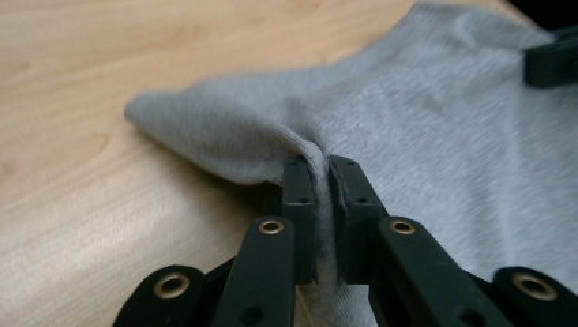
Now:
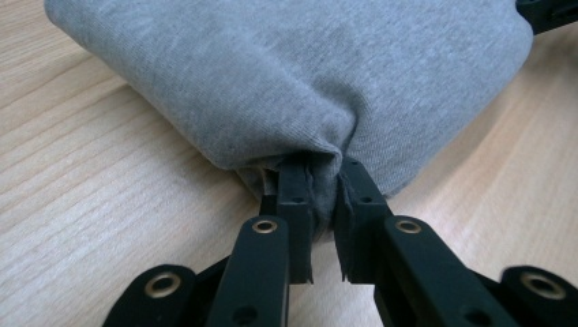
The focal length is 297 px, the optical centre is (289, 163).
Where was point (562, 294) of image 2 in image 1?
on the gripper
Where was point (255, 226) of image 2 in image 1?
on the gripper
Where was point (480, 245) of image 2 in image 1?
out of view
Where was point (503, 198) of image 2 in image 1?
out of view
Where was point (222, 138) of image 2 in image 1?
moved
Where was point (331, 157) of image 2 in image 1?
moved
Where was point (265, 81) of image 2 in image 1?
out of view
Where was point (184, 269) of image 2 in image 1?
on the gripper
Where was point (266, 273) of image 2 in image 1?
on the gripper
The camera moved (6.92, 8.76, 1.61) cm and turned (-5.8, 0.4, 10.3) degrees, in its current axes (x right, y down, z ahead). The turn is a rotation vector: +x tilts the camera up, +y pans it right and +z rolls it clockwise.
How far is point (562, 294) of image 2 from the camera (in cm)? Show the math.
Same point in image 1: it moves with the camera, so can't triangulate
Depth ~ 5.2 cm
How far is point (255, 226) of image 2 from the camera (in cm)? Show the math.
Same point in image 1: it moves with the camera, so can't triangulate
Depth ~ 7.0 cm
